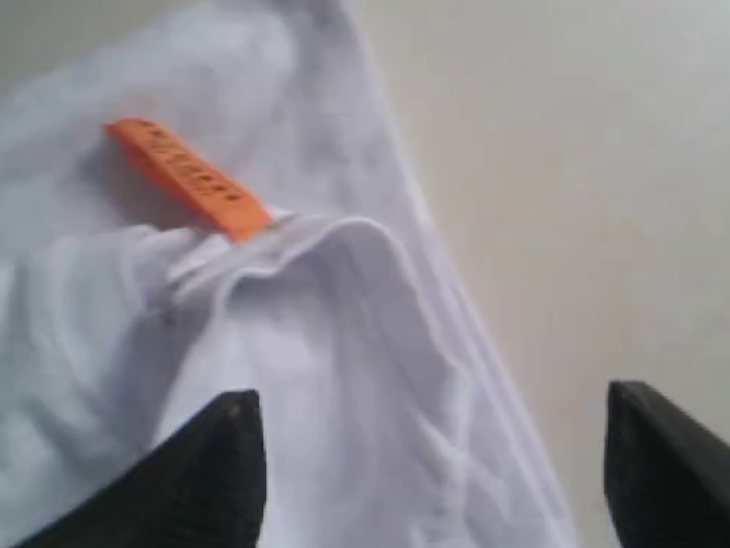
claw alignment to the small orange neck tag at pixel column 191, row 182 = Left by 65 millimetres / up by 21 millimetres
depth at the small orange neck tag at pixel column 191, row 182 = 193 millimetres
